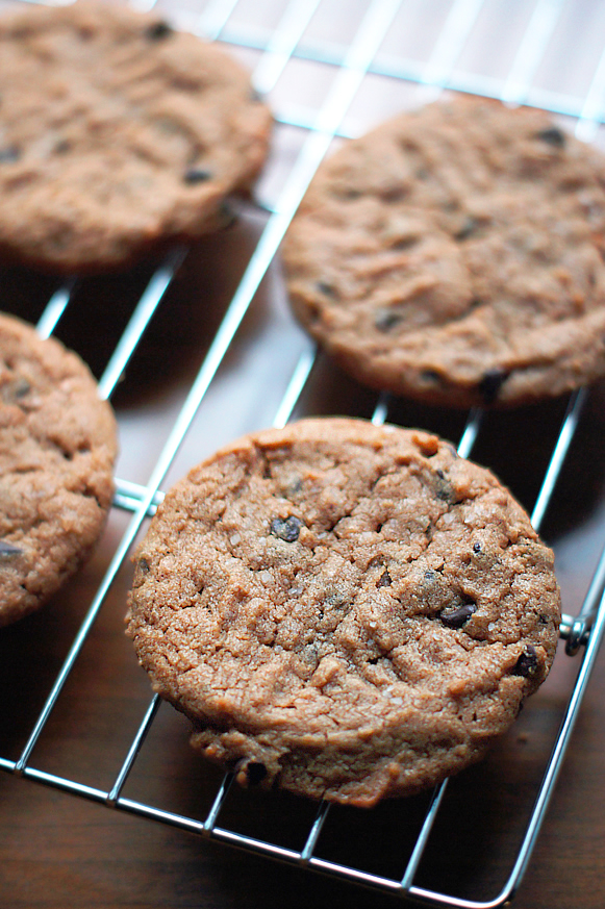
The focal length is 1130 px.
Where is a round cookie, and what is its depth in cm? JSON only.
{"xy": [343, 609], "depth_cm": 20.3}
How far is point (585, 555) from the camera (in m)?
0.232
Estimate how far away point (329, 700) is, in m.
0.195
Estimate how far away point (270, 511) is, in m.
0.210
